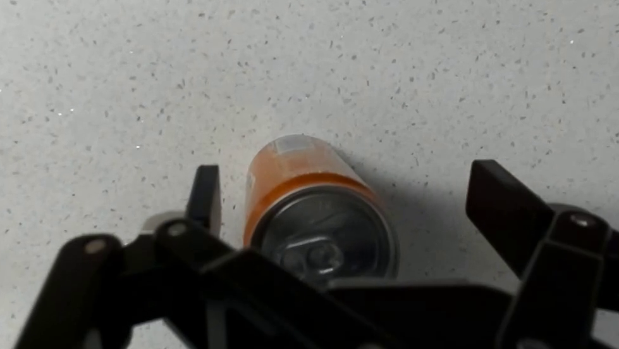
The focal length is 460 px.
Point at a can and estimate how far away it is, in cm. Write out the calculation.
Pixel: (317, 223)
Edges: (245, 207), (385, 215)
Size in pixels = √((385 − 245)² + (215 − 207)²) = 140 px
Physical size ≈ 5.1 cm
Distance = focal length × physical size ÷ size in pixels = 460 × 5.1 ÷ 140 = 16.8 cm
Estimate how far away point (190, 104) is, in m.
0.259
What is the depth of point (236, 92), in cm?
25.9
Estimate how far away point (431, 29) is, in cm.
25.6
